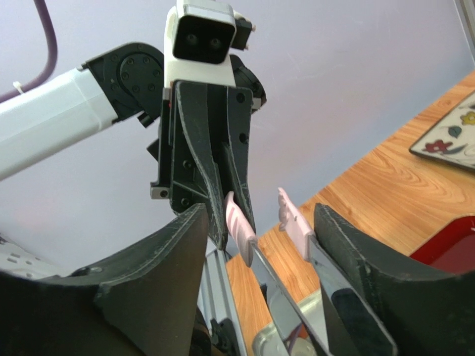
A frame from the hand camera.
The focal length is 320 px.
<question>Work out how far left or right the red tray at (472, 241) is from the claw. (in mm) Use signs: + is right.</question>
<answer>+262</answer>
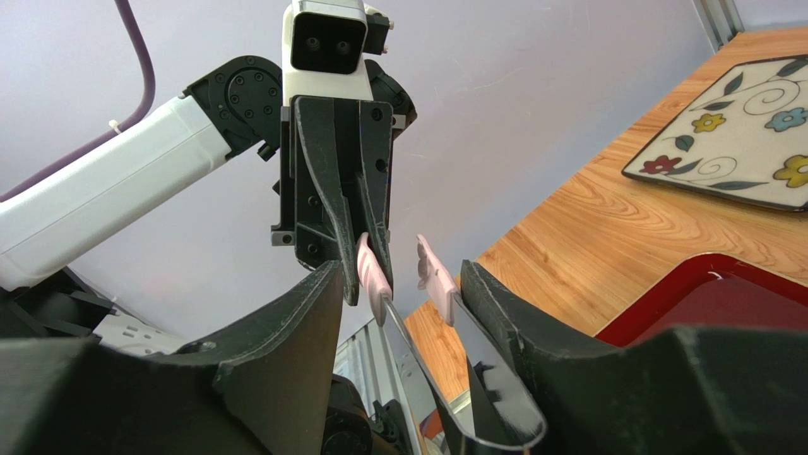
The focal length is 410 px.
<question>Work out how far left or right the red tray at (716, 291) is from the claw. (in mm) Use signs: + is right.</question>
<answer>+285</answer>
